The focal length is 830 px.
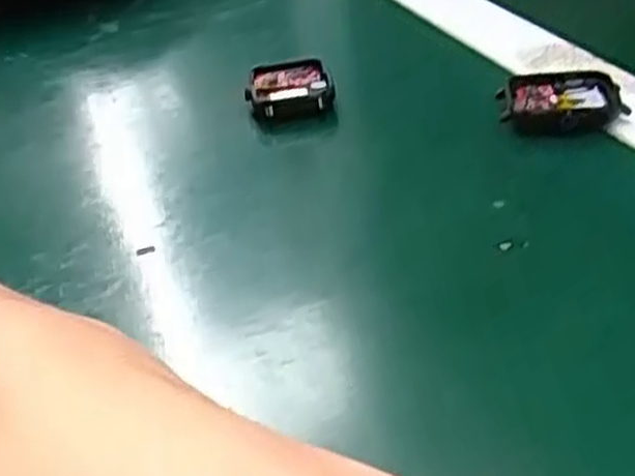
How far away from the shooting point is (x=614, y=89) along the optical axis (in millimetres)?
336

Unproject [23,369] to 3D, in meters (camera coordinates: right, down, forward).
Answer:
(-0.052, 0.023, 0.146)

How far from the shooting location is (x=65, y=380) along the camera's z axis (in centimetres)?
14.4

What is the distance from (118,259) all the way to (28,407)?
14.9 cm

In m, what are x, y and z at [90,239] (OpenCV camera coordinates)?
(-0.082, 0.001, 0.299)

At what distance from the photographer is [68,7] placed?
21.81 inches

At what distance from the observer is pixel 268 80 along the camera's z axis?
0.378 meters

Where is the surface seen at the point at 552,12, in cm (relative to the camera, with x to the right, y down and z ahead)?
(15.2, -14.6, 53.9)

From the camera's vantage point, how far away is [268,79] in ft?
1.240

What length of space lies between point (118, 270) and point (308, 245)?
0.497 meters

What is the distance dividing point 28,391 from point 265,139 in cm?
22.9

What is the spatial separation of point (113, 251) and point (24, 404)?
0.154 meters

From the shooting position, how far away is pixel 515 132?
339mm

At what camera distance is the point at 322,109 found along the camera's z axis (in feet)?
1.185

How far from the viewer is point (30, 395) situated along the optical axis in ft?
0.462

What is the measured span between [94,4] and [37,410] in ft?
1.563

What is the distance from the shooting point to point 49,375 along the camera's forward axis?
0.146 metres
